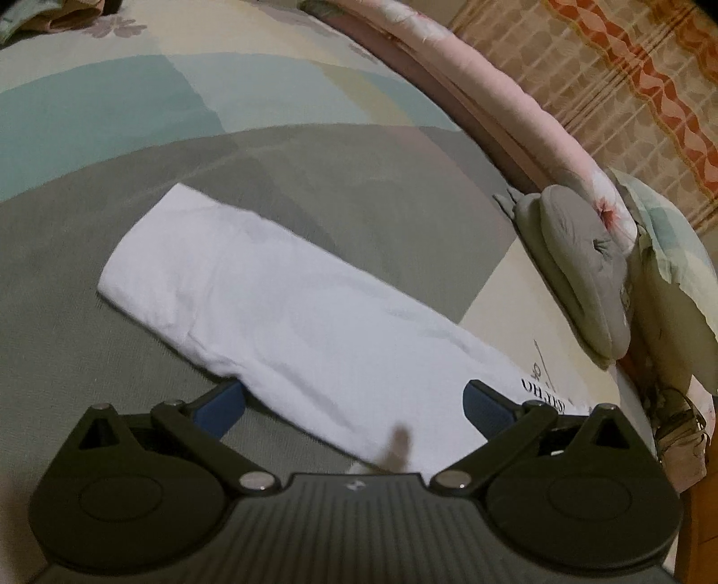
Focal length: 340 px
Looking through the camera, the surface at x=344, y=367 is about 18 centimeters away.
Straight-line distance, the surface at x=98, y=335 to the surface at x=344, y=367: 13 centimeters.
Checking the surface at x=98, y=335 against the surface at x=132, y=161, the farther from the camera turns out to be the surface at x=132, y=161.
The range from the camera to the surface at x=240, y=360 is 15 centimeters.
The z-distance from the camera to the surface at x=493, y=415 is 11 centimeters.
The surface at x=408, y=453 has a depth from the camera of 17 centimeters.
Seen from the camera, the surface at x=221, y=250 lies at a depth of 17 centimeters.
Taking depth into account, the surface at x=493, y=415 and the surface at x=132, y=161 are 25 centimeters apart.
